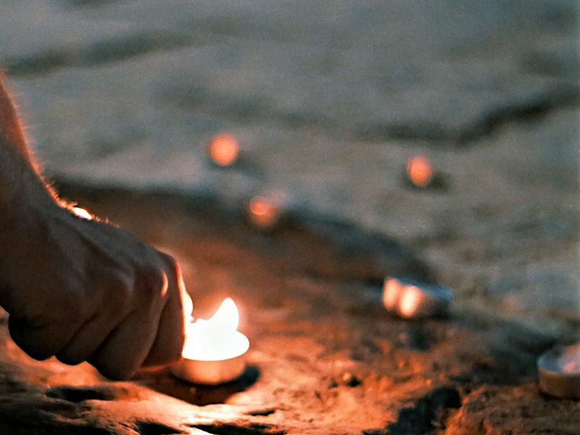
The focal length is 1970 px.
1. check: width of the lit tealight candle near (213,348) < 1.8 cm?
No
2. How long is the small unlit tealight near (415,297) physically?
About 3.8 cm
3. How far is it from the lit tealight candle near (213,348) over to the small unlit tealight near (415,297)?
About 14.8 cm
